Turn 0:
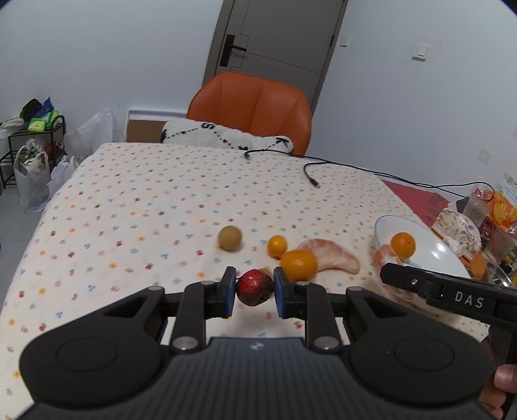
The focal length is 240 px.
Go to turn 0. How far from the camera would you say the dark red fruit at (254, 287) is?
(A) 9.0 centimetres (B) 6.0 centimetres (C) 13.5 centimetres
(C) 13.5 centimetres
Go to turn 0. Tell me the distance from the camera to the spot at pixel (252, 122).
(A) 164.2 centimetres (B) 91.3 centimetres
(B) 91.3 centimetres
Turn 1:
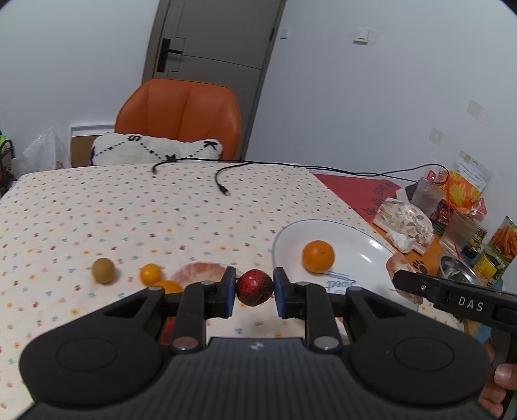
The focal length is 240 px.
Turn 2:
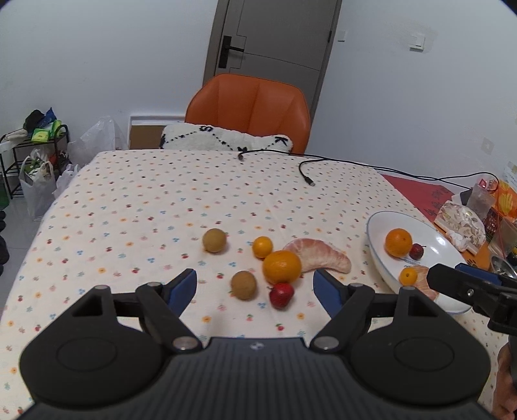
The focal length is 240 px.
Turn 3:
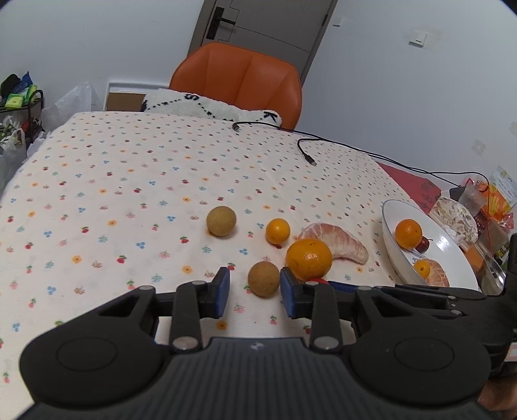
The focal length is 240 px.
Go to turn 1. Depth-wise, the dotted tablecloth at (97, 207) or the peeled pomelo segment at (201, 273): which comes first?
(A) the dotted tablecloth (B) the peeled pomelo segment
(B) the peeled pomelo segment
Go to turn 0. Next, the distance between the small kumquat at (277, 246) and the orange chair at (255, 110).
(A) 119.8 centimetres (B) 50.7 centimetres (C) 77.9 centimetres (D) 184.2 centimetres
(C) 77.9 centimetres
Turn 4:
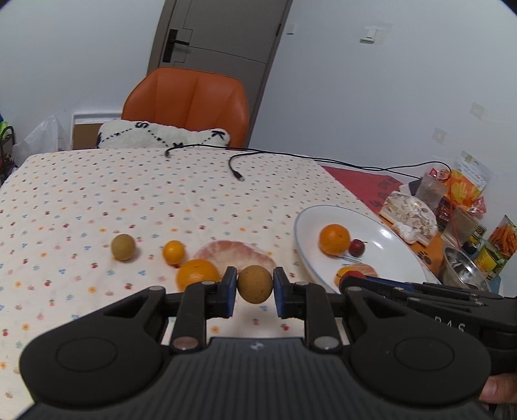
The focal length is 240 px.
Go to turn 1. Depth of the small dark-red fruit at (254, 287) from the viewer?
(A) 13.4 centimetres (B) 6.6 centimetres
(A) 13.4 centimetres
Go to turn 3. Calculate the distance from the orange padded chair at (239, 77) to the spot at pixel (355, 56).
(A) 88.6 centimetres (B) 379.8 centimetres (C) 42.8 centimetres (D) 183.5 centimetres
(A) 88.6 centimetres
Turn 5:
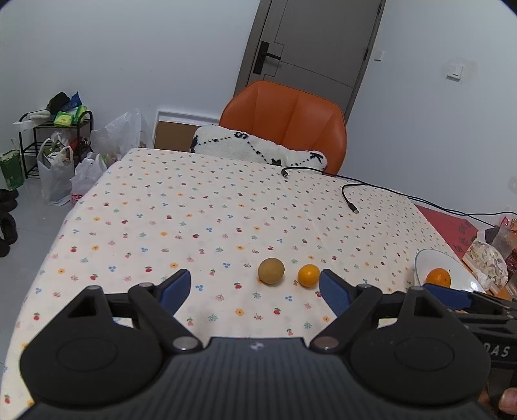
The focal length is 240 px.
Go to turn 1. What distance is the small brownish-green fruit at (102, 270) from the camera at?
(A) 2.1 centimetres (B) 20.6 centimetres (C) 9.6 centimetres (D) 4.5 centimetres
(B) 20.6 centimetres
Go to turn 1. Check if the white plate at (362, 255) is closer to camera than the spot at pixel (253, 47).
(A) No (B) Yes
(B) Yes
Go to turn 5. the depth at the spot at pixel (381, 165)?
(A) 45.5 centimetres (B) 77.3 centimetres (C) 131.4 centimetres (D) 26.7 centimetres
(C) 131.4 centimetres
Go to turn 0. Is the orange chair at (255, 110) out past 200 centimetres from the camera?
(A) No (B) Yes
(A) No
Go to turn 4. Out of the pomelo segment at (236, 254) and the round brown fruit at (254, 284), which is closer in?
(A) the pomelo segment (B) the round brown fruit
(B) the round brown fruit
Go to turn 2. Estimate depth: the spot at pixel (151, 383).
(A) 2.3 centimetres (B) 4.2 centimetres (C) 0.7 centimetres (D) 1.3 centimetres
(B) 4.2 centimetres
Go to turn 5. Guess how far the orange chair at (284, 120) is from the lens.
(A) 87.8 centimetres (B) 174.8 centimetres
(A) 87.8 centimetres
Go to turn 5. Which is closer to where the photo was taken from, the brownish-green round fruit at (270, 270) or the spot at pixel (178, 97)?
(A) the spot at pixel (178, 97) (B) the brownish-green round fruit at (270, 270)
(B) the brownish-green round fruit at (270, 270)
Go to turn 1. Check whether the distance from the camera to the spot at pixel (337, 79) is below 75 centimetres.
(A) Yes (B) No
(B) No
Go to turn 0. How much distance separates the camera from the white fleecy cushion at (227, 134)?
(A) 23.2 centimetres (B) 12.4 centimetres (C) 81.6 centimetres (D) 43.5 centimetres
(C) 81.6 centimetres
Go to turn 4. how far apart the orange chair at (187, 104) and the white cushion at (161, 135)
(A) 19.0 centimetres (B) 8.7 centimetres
(A) 19.0 centimetres
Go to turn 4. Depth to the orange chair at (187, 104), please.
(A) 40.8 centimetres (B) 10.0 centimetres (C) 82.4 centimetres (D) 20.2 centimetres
(C) 82.4 centimetres
